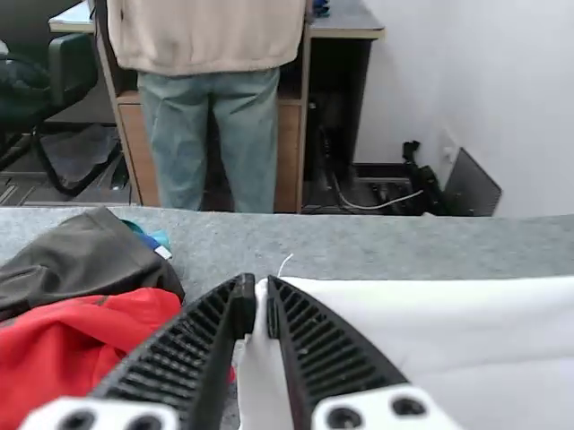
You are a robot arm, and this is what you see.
<question>From where this photo was taken, how far away is the crumpled red shirt at (63,350) (m)? Answer in JSON.</question>
<answer>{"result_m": 0.245}</answer>
<question>Estimate how far from the lens the dark grey shirt at (82,255) is. In m, please. Answer in JSON.</question>
<answer>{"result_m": 0.341}</answer>
<question>Which one is more distant from the lens: the point at (291,202) or the point at (69,237)? Answer in JSON.</question>
<answer>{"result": "point at (291,202)"}</answer>
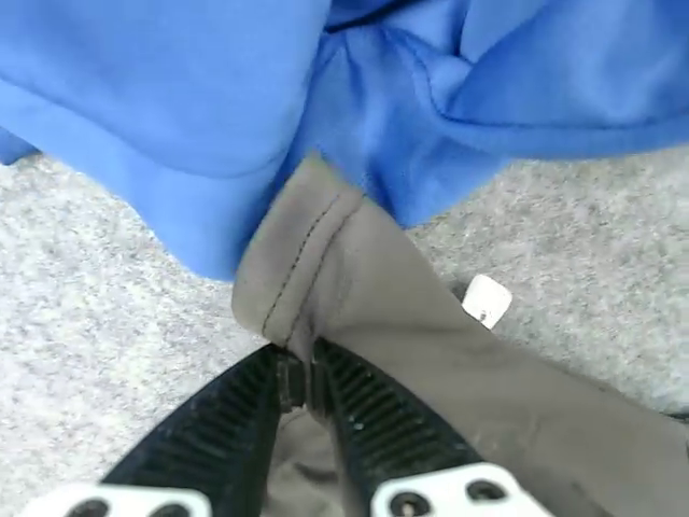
<question>From where this photo was taken, how far away is the small white tag at (487,301) (m)? Answer in JSON.</question>
<answer>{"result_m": 0.170}</answer>
<question>Estimate how far from the lens the point at (331,134) is. In m, please. Answer in JSON.</question>
<answer>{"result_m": 0.136}</answer>
<question>Which one is more distant from the lens: the point at (616,302) or the point at (282,64)? Answer in JSON.</question>
<answer>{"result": "point at (616,302)"}</answer>
